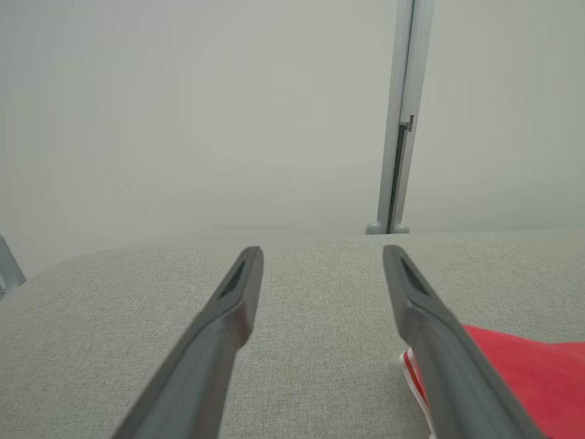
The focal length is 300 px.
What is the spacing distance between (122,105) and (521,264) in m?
0.784

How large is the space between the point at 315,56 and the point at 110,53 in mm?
407

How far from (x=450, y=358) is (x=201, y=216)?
774 mm

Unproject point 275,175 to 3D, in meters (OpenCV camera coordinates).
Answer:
(-0.040, -0.103, 0.731)

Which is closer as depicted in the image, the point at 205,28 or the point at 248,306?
the point at 248,306

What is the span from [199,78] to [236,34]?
4.53 inches

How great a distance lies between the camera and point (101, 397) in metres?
0.229

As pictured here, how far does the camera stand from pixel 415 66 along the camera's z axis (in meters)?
0.605

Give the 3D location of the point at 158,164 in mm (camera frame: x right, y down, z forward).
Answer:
(-305, -125, 733)

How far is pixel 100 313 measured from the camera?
32.0cm

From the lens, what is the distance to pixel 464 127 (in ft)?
2.108

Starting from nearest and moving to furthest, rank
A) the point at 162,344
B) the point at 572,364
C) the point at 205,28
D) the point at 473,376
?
1. the point at 473,376
2. the point at 572,364
3. the point at 162,344
4. the point at 205,28

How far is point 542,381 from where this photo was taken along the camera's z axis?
157mm

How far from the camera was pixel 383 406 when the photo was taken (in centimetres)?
19.8

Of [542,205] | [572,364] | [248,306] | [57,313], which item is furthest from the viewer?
[542,205]

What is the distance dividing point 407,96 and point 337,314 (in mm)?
538

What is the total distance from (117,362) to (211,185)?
0.533 meters

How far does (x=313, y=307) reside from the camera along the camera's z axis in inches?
11.69

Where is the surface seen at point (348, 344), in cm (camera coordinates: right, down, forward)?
(4.8, 10.7, 24.9)

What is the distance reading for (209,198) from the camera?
0.765m

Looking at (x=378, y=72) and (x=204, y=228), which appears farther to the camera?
(x=204, y=228)

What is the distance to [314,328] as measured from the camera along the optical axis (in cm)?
27.0

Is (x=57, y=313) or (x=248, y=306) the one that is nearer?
(x=248, y=306)
